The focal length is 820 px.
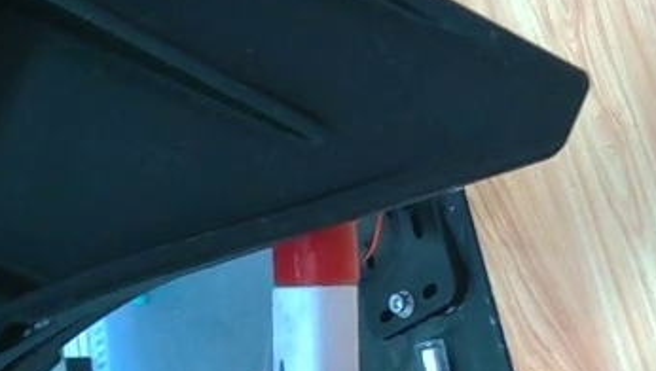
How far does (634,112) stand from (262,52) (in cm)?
25.0

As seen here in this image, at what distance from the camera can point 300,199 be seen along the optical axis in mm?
107

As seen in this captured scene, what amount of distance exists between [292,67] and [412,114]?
0.017m

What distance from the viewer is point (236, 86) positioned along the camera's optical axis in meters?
0.105

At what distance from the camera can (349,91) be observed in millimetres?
109

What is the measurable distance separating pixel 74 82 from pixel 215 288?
49.4cm

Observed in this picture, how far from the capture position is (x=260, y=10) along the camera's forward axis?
108 mm

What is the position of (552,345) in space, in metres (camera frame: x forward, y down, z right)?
(0.341, 0.069, 0.097)

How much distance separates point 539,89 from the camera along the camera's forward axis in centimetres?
11.2

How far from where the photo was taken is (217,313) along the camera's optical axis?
58.1cm

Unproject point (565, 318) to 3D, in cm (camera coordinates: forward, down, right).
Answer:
(33.6, 5.7, 10.1)

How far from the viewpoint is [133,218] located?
0.340 ft

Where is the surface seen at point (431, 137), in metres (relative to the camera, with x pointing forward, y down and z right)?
(0.110, -0.006, 0.014)

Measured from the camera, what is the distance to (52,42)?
104mm

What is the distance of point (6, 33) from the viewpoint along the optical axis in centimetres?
10.3

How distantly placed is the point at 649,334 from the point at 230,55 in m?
0.249

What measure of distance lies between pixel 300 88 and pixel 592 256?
0.825ft
